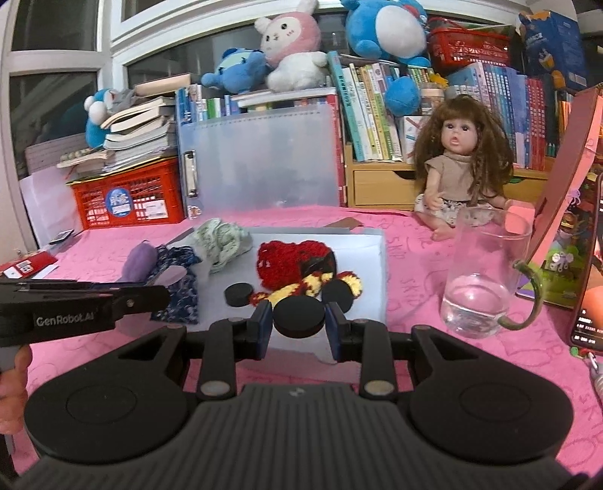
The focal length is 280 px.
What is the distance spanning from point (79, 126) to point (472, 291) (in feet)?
3.336

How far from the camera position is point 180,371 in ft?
0.236

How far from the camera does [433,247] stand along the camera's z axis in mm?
369

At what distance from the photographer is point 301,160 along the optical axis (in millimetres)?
533

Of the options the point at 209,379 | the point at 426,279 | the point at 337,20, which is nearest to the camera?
the point at 209,379

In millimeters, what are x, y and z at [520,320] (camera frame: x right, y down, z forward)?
(223, 81, 207)

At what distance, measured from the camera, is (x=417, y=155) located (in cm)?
46.9

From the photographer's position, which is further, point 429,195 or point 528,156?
point 528,156

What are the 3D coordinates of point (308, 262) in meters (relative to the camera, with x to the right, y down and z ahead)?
(0.012, 0.024, 0.299)

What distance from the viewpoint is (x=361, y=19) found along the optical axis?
44.4 centimetres

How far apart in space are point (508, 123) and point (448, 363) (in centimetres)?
65.1

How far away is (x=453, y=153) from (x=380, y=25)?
1.025 ft

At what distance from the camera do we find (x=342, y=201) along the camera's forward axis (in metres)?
0.536

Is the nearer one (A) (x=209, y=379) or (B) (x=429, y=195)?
(A) (x=209, y=379)

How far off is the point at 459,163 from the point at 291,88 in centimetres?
35.8

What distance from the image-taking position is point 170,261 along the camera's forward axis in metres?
0.287

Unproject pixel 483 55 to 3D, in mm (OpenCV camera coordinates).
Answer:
(421, -417, 429)

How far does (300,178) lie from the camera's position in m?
0.544

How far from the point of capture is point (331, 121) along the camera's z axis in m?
0.497

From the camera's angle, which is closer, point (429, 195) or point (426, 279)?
point (426, 279)

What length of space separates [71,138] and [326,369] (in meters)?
0.897

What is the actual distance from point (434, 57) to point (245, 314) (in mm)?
666

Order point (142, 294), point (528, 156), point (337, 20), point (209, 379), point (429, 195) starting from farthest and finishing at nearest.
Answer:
point (337, 20) > point (528, 156) > point (429, 195) > point (142, 294) > point (209, 379)
